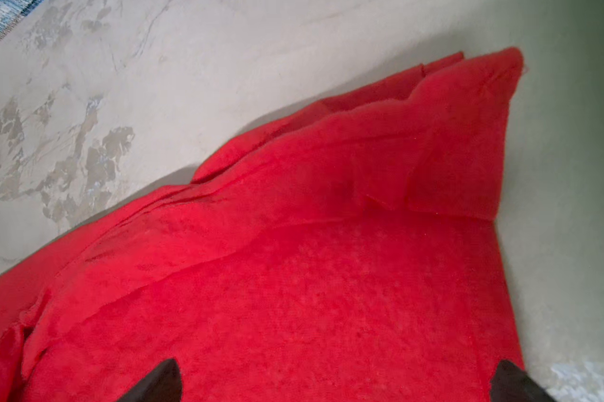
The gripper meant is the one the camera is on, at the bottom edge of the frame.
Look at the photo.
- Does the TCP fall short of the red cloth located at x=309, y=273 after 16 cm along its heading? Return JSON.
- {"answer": false}
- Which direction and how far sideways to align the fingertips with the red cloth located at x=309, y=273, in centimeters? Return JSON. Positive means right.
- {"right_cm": -1.4}
